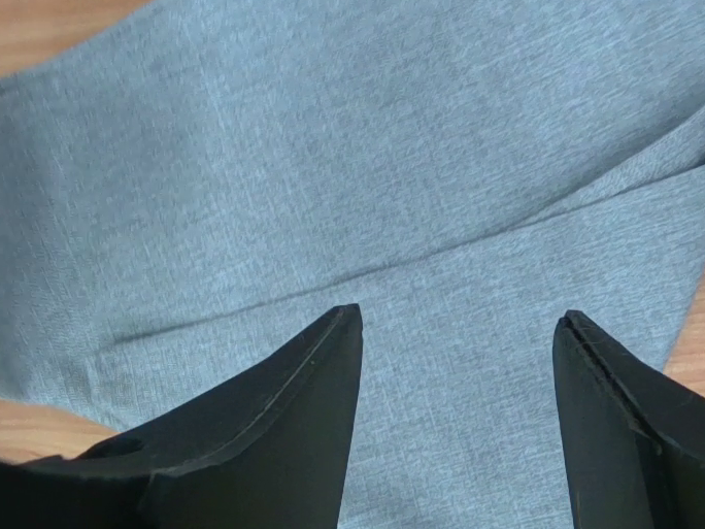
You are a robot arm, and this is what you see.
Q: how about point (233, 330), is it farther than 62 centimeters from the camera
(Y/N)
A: N
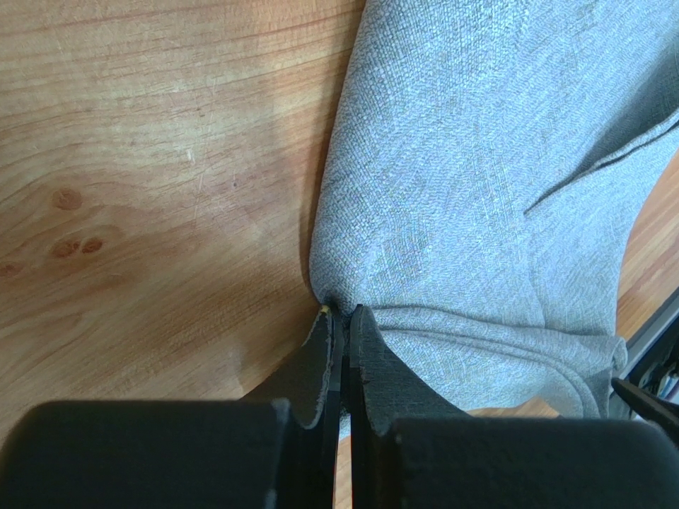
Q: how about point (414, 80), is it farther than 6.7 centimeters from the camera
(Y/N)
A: Y
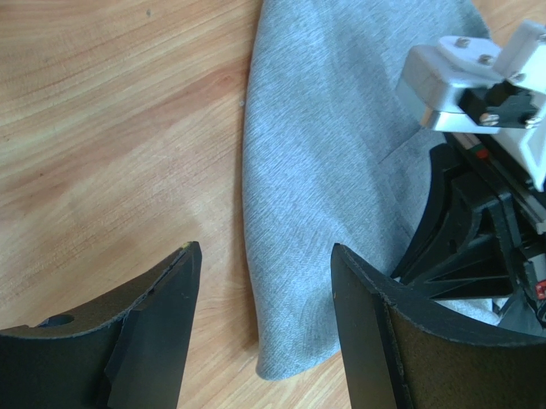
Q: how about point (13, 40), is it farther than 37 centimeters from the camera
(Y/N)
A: N
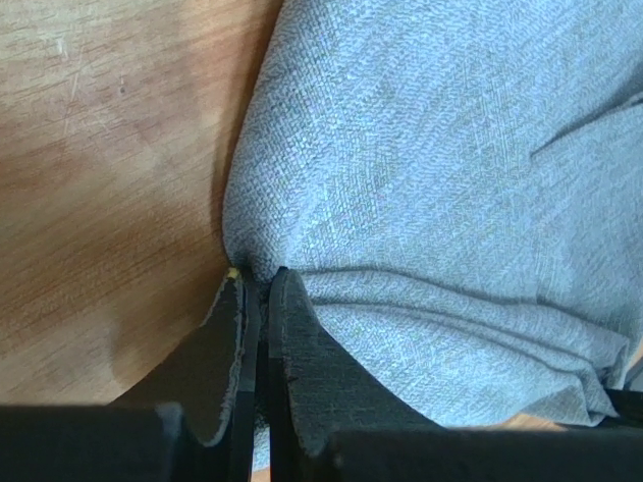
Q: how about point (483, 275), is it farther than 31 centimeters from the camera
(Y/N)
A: N
